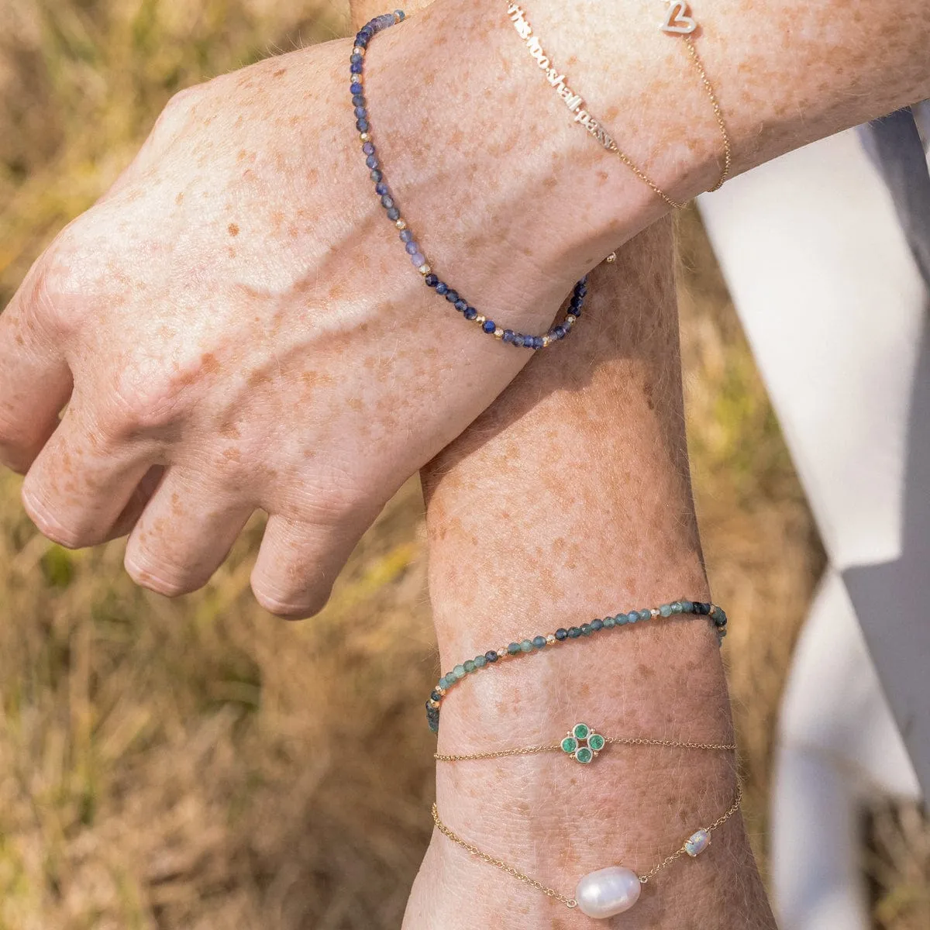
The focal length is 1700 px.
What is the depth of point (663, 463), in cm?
33.6
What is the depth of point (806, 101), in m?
0.283
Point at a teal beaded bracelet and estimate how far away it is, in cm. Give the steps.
Position in the image: (568, 635)
Endpoints: (426, 702), (721, 607)
Size in the image = √((721 - 426)² + (702 - 607)²) = 310 px
True size ≈ 5.9 cm
Distance from the camera = focal length · true size / size in the image = 1700 · 5.9 / 310 = 32.4 cm
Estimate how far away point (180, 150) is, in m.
0.326
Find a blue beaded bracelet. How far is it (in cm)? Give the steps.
Position in the image: (408, 232)
Endpoints: (349, 60), (525, 347)
Size in the image = √((525 - 349)² + (347 - 60)²) = 337 px
True size ≈ 6.0 cm
Distance from the camera = focal length · true size / size in the image = 1700 · 6.0 / 337 = 30.3 cm
